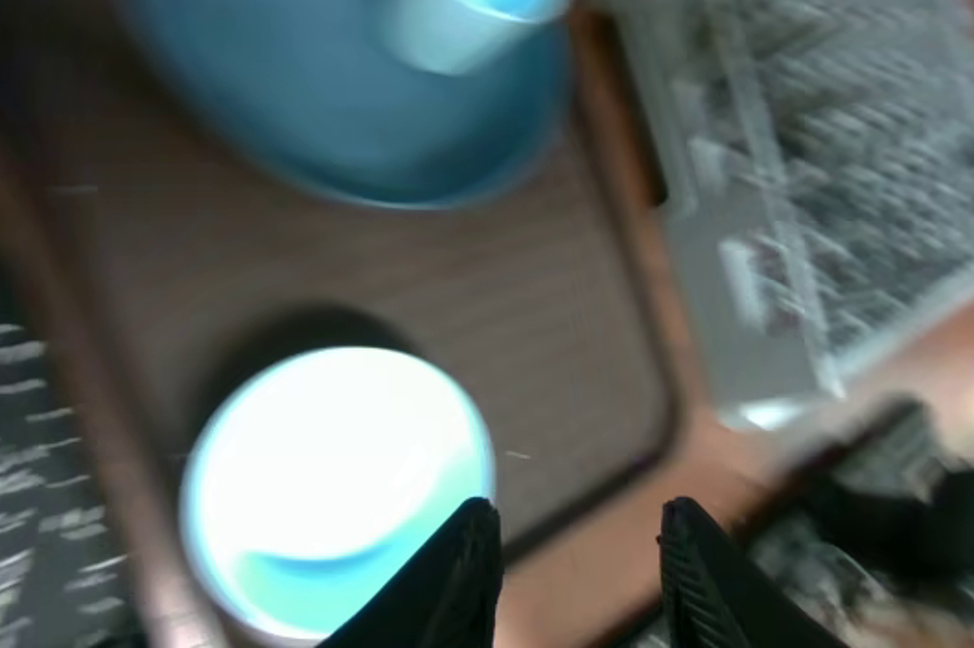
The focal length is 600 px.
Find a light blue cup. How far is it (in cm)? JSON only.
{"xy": [341, 457], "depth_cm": 29.0}
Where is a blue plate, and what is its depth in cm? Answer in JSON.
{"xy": [382, 133], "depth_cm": 32.5}
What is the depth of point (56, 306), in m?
0.237
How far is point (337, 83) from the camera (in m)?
0.314
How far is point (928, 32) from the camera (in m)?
0.640
